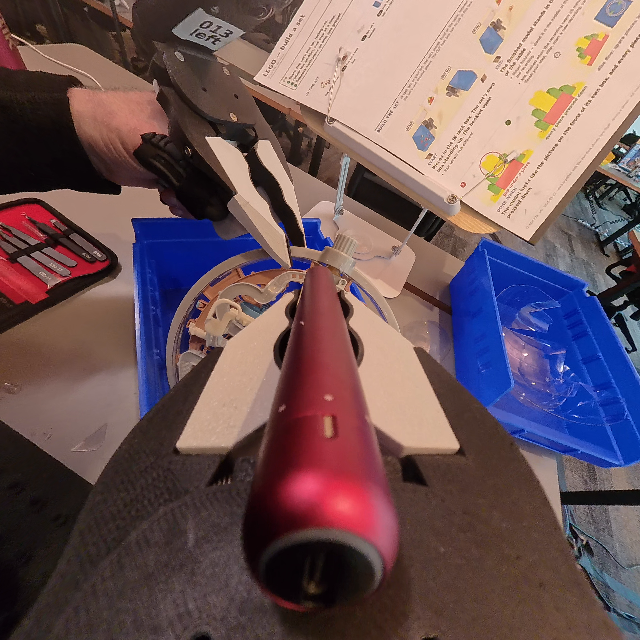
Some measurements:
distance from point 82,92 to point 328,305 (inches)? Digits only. 10
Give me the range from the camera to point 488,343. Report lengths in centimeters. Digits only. 35
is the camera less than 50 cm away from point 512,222 yes
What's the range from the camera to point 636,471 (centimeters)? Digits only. 165
